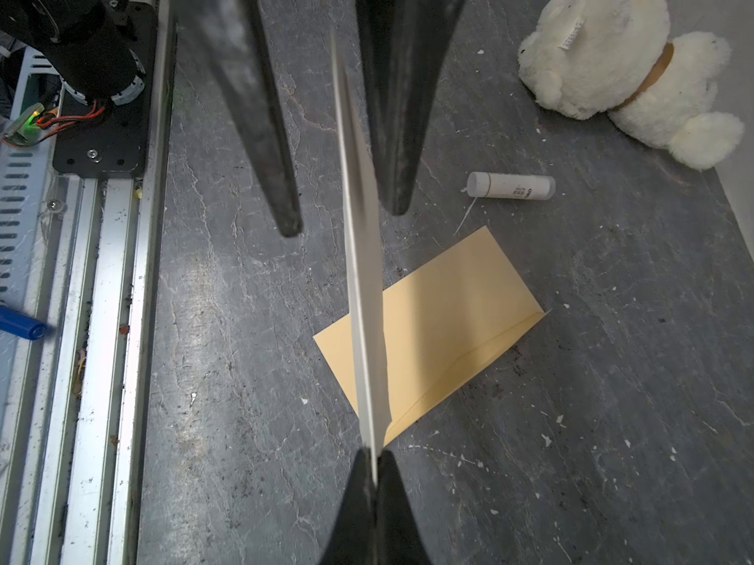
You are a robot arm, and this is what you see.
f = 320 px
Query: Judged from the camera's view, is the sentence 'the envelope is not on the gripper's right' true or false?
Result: false
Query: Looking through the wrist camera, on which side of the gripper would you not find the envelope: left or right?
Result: left
